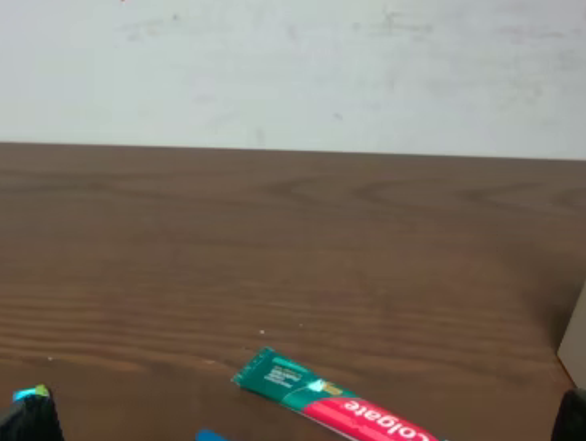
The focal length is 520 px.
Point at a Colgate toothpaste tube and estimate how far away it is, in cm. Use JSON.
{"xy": [276, 377], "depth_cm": 30.8}
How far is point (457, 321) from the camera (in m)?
0.37
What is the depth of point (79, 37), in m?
0.56
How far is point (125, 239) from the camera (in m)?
0.45
